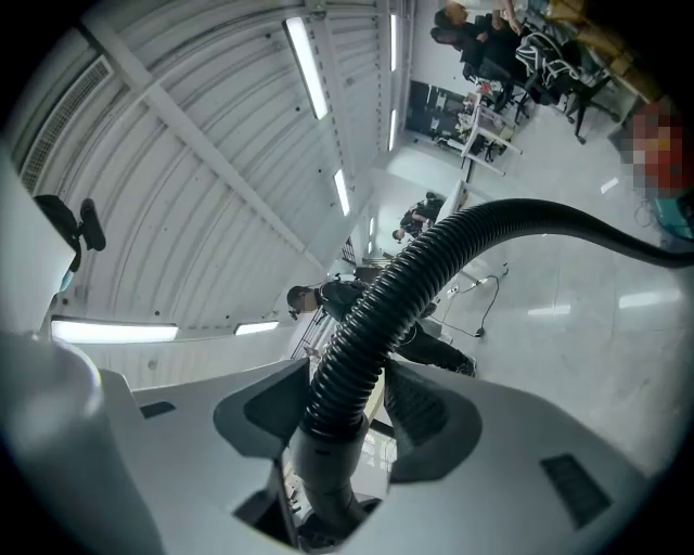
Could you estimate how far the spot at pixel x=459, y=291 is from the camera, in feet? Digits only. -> 6.6
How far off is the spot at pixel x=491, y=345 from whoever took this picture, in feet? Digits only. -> 3.3
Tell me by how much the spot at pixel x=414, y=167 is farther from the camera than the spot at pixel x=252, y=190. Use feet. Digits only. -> 7.9
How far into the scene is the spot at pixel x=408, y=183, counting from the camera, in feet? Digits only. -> 13.0
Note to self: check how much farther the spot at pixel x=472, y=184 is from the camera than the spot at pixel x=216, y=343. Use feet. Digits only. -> 3.2
